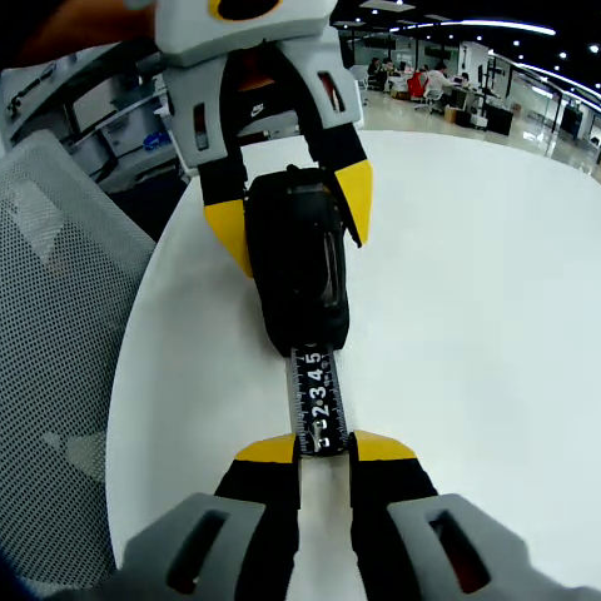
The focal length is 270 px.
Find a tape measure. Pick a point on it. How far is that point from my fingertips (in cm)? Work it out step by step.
Where the fingertips would meet: pixel (334, 430), depth: about 12.5 cm
Tape measure: pixel (321, 431), depth: about 11.2 cm
Ahead = object depth - fingertip depth = 11.2 - 12.5 = -1.3 cm
Right of the fingertips: about -0.7 cm
Down from the fingertips: about -0.6 cm
Total distance = sqrt(ahead^2 + right^2 + down^2) = sqrt((-1.3)^2 + (-0.7)^2 + (-0.6)^2) = 1.6 cm
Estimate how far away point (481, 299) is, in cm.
17.1
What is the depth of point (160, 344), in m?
0.16
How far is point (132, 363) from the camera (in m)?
0.15
